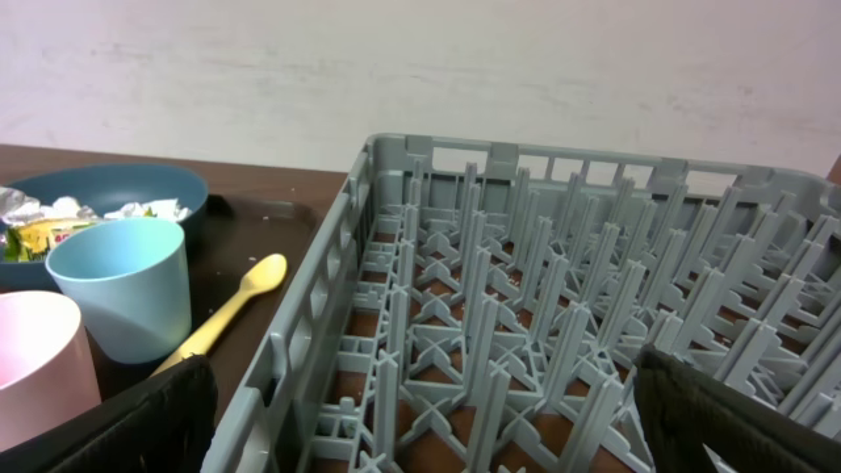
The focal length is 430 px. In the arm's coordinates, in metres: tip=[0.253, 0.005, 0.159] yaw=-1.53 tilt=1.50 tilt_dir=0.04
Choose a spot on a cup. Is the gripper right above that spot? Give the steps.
Cup: at (145, 277)
Spot straight below the gripper: below the picture
Error right in the picture ≈ -0.165 m
Error up in the picture ≈ 0.148 m
Picture right, in the arm's axes = (cos(yaw), sin(yaw)) = (cos(-1.53), sin(-1.53)) = (0.041, -0.999)
Picture up, in the arm's axes = (-sin(yaw), cos(yaw)) = (0.999, 0.041)
Move = error right × picture right + error up × picture up = -0.165 × (0.041, -0.999) + 0.148 × (0.999, 0.041) = (0.141, 0.171) m
Goal = tip + move = (0.253, 0.005) + (0.141, 0.171) = (0.394, 0.176) m
Distance to move = √(0.141² + 0.171²) = 0.222 m
Lined up (within 0.02 m)? 0.222 ≥ 0.02, so no
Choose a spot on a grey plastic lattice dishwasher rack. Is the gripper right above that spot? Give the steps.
Grey plastic lattice dishwasher rack: at (527, 271)
Spot straight below the gripper: below the picture
Error right in the picture ≈ 0.098 m
Error up in the picture ≈ 0.238 m
Picture right, in the arm's axes = (cos(yaw), sin(yaw)) = (cos(-1.53), sin(-1.53)) = (0.041, -0.999)
Picture up, in the arm's axes = (-sin(yaw), cos(yaw)) = (0.999, 0.041)
Move = error right × picture right + error up × picture up = 0.098 × (0.041, -0.999) + 0.238 × (0.999, 0.041) = (0.242, -0.088) m
Goal = tip + move = (0.253, 0.005) + (0.242, -0.088) = (0.495, -0.083) m
Distance to move = √(0.242² + (-0.088)²) = 0.258 m
Lined up (within 0.02 m)? 0.258 ≥ 0.02, so no
